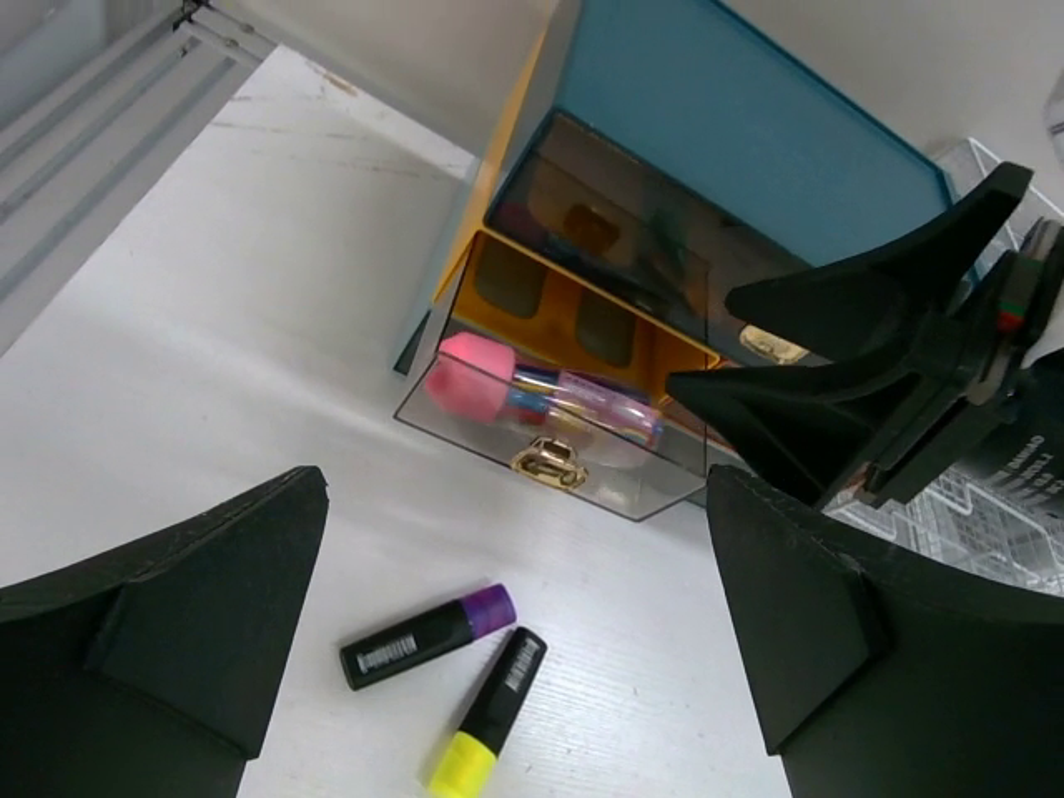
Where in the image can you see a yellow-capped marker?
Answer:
column 486, row 717
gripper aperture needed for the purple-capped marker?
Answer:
Roughly 27 mm
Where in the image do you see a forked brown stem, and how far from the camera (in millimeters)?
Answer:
I can't find the forked brown stem in this picture.
